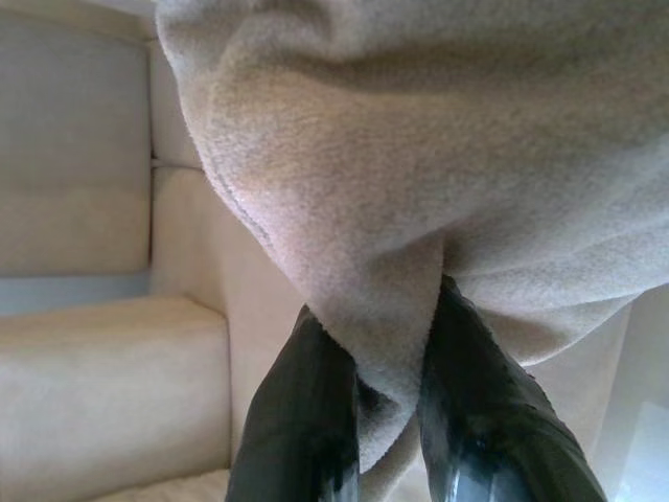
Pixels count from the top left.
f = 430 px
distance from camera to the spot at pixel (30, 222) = 35.6 in
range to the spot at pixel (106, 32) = 35.3 in
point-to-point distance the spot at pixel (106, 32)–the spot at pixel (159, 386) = 29.2 in
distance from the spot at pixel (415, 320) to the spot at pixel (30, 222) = 42.3 in
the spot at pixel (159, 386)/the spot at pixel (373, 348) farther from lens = the spot at pixel (159, 386)
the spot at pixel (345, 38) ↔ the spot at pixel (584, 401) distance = 18.6 in
